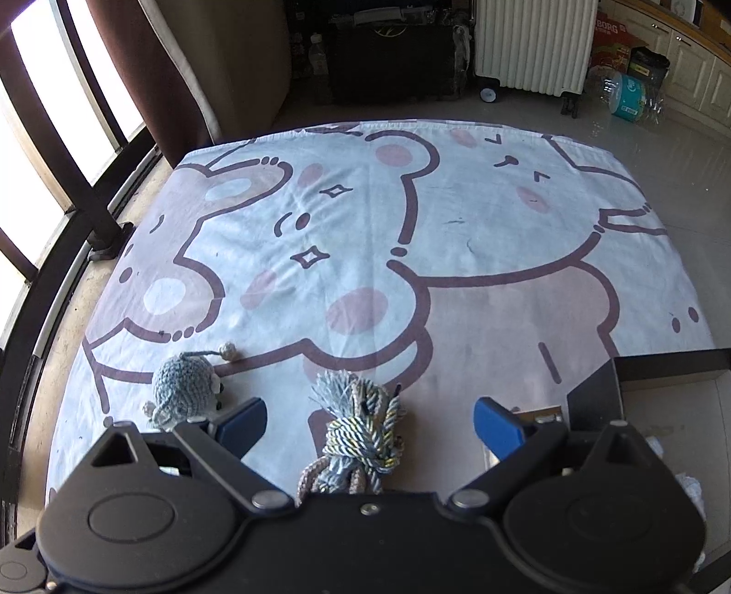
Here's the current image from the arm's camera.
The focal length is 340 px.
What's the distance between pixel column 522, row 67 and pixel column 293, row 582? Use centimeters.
Somewhere around 113.0cm.

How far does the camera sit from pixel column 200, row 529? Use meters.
0.042m.

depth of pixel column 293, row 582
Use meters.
Pixel column 293, row 582 sits about 0.035m away.

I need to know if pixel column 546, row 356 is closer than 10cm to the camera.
No

